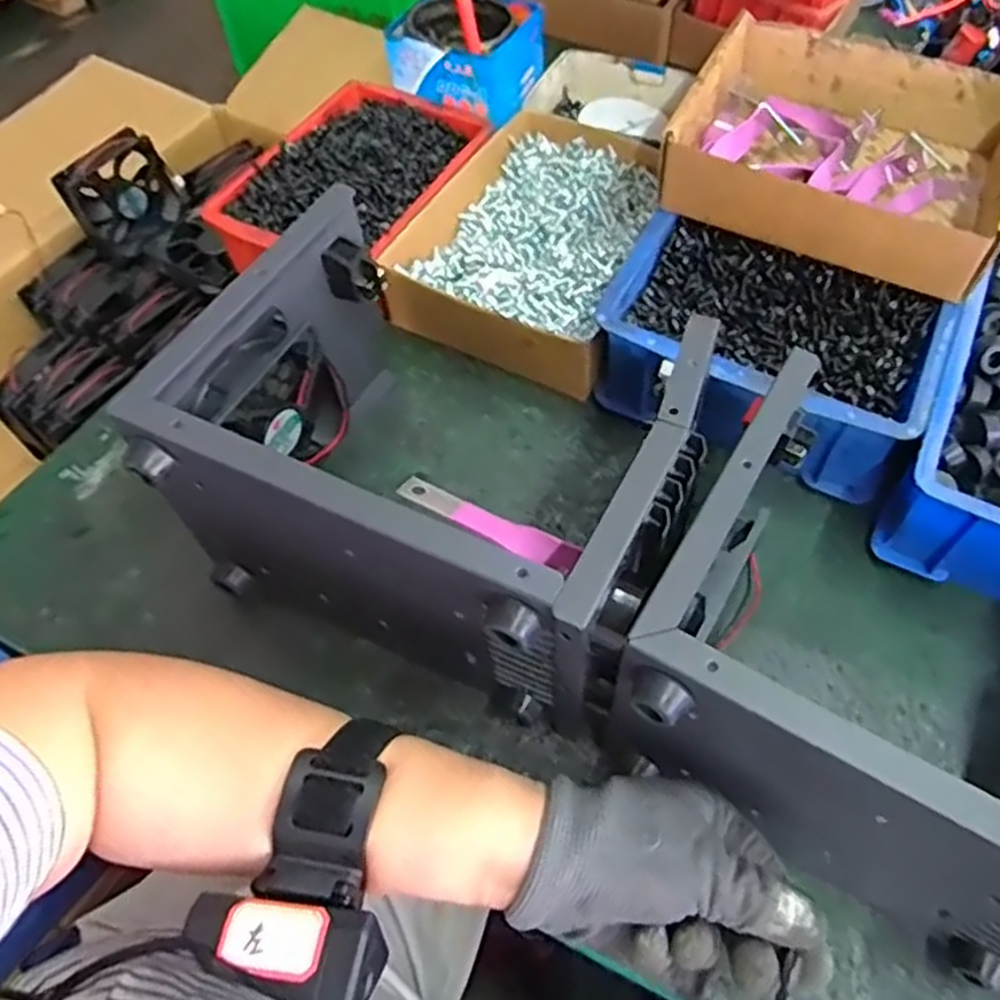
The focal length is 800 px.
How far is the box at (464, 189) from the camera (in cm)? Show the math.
Edge pixels: (552, 115), (480, 361)
Actual size ≈ 19.1 cm
Size in the image = √((552 − 480)² + (361 − 115)²) = 256 px
Depth = focal length × actual size / size in the image = 800 × 19.1 / 256 = 59.7 cm
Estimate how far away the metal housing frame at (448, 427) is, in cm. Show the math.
Edge pixels: (111, 404), (644, 607)
Actual size ≈ 30.2 cm
Size in the image = √((644 − 111)² + (607 − 404)²) = 570 px
Depth = focal length × actual size / size in the image = 800 × 30.2 / 570 = 42.4 cm
